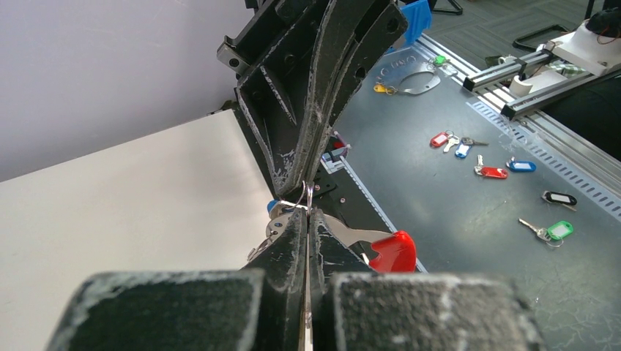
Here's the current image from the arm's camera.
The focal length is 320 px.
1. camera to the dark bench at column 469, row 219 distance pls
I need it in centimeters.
53.4 cm.
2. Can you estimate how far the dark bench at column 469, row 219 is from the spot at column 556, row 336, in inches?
7.6 in.
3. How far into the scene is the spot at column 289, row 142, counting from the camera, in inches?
6.5 in.
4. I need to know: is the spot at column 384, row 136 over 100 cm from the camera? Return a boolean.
False
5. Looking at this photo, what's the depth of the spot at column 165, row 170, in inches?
25.9 in.
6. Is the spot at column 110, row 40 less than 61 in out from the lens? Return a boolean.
True
